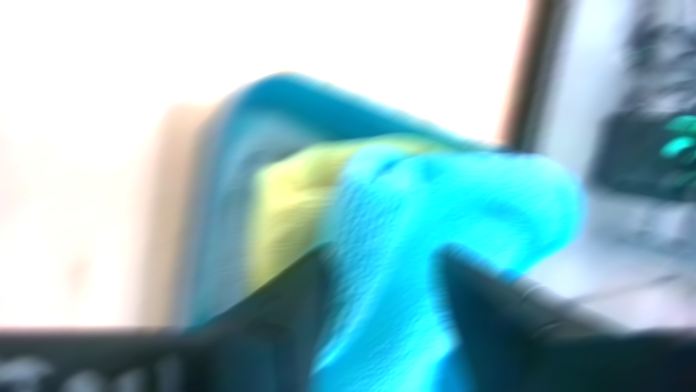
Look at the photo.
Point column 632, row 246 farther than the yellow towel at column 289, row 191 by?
247.8 centimeters, approximately.
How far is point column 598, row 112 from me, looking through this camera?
219.8 centimeters or so.
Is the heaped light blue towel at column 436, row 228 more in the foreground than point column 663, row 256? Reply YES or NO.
YES.
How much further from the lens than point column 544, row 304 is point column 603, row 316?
283.3 centimeters, approximately.
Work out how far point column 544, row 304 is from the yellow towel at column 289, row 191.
About 7.3 centimeters.
